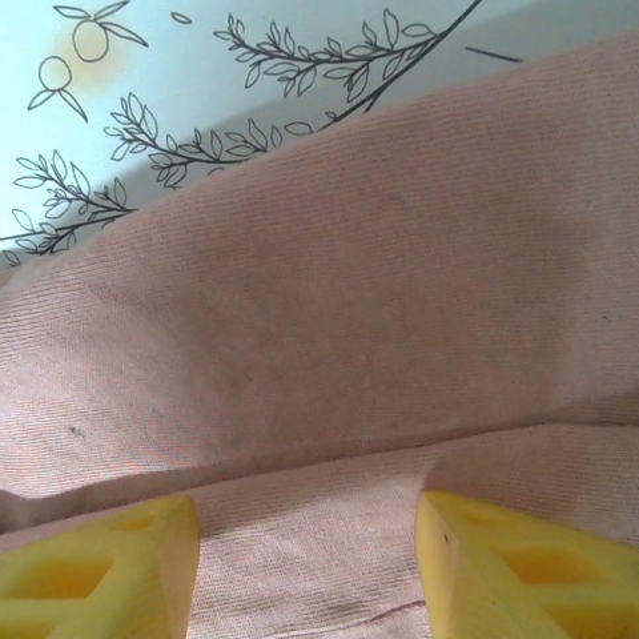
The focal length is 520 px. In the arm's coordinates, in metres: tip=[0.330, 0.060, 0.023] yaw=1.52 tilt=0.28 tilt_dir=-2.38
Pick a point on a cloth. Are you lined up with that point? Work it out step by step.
Cloth: at (458, 293)
Where the gripper would land: (312, 501)
Offset right in the image: about 0.024 m
Offset up in the image: about 0.039 m
Image right, in the arm's axes = (cos(yaw), sin(yaw)) = (cos(1.52), sin(1.52)) = (0.051, 0.999)
Image up, in the arm's axes = (-sin(yaw), cos(yaw)) = (-0.999, 0.051)
Move = offset right * image right + offset up * image up = 0.024 * (0.051, 0.999) + 0.039 * (-0.999, 0.051) = (-0.038, 0.026) m
Goal = tip + move = (0.330, 0.060) + (-0.038, 0.026) = (0.292, 0.086) m
Distance to move = sqrt((-0.038)^2 + 0.026^2) = 0.046 m
Lined up (within 0.02 m)? 0.046 >= 0.02, so no
